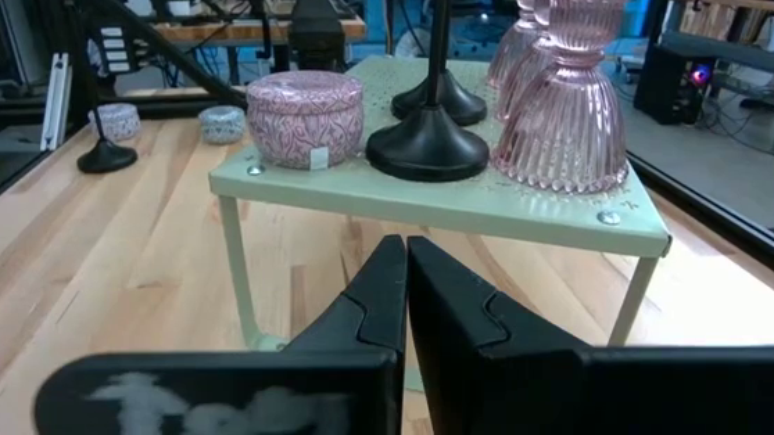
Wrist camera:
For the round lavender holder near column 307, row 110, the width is 6 cm.
